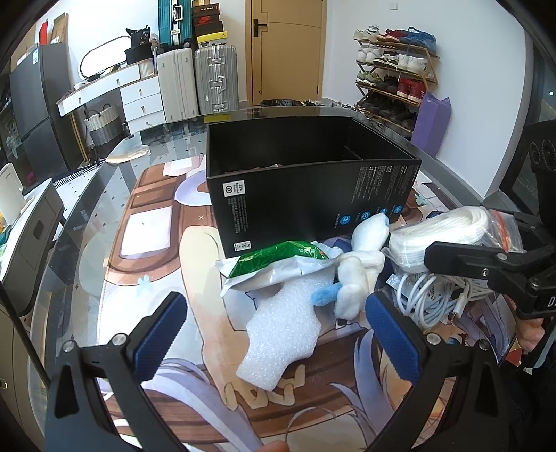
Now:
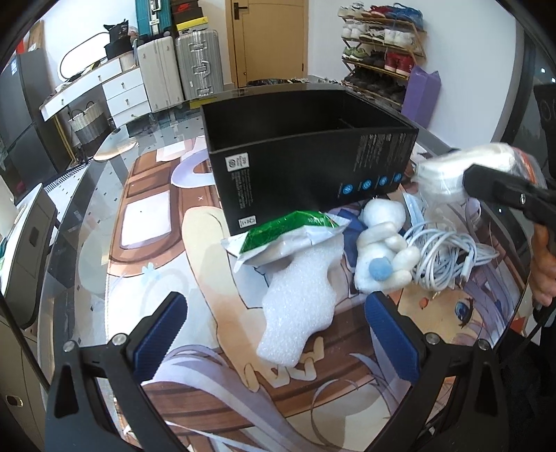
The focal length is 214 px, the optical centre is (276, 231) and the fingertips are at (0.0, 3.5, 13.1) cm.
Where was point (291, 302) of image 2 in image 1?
[274, 329]
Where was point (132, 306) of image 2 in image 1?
[125, 314]
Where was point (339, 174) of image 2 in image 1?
[337, 204]
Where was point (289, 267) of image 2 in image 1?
[276, 295]
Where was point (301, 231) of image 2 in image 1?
[291, 260]
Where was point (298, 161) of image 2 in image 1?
[296, 190]
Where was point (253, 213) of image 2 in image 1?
[249, 238]
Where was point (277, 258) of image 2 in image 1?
[265, 285]
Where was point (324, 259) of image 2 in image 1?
[312, 290]
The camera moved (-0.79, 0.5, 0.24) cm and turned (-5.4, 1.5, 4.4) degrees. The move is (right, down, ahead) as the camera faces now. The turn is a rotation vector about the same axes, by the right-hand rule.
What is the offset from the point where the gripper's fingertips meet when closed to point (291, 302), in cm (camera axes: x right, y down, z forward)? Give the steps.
Match in image 1: (274, 329)
Lens distortion: small
Without the rotation = (274, 329) rotated by (5.4, -1.5, -4.4) degrees = (275, 306)
Shift in x = 275 − 291 = -16 px
Pixels from centre = 275 − 276 = -1 px
Depth = (focal length × move right − pixels from centre × move ahead) ÷ shift = (214 × (-0.79) − (-1) × 0.24) ÷ (-16) = (-169.06 − (-0.24)) ÷ (-16) = -168.82 ÷ (-16) = 10.6 cm
Right of the camera ≈ 0.7 cm
Down from the camera ≈ 3.7 cm
Offset = (right, down, depth) − fingertips = (0.7, 3.7, 10.6) − (0.0, 3.5, 13.1) = (0.7, 0.2, -2.5) cm
Between the fingers? yes
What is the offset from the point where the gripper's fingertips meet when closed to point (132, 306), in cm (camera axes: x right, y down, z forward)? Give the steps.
Match in image 1: (125, 314)
Lens distortion: too large to triangulate
Depth by eye ≈ 12.5 cm
Right of the camera ≈ -10.8 cm
Down from the camera ≈ 5.6 cm
Offset = (right, down, depth) − fingertips = (-10.8, 5.6, 12.5) − (0.0, 3.5, 13.1) = (-10.8, 2.1, -0.6) cm
Between the fingers? no
